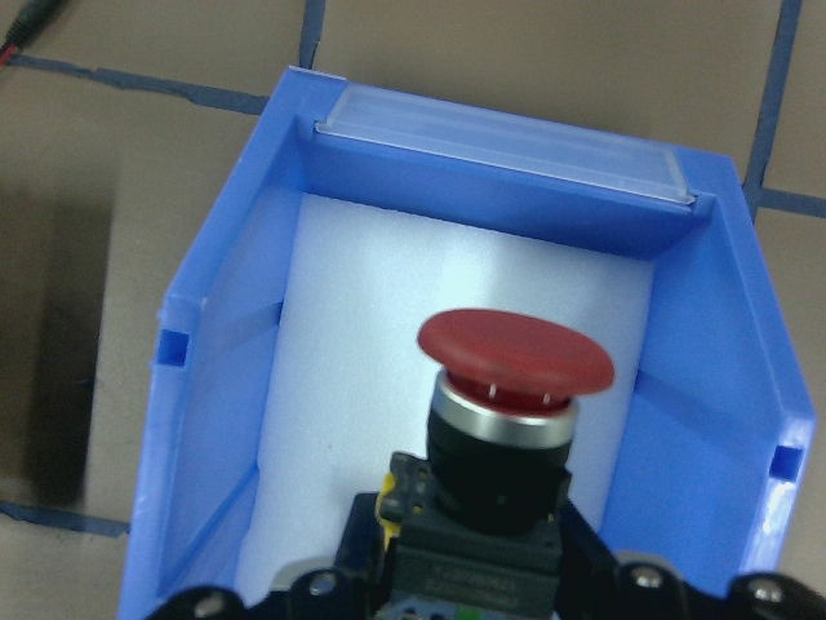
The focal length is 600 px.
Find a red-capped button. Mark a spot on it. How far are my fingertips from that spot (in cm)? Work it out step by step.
Where the fingertips would meet: at (459, 526), depth ≈ 16.0 cm
Red-capped button: at (516, 353), depth ≈ 12.4 cm
Forward = object depth − fingertip depth = 12.4 − 16.0 = -3.6 cm
Right of the fingertips ≈ 0.9 cm
Down from the fingertips ≈ -4.9 cm
Straight-line distance = √(forward² + right² + down²) = √((-3.6)² + 0.9² + (-4.9)²) = 6.1 cm
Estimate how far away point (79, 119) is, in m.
0.310
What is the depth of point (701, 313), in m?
0.242
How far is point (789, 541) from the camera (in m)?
0.333
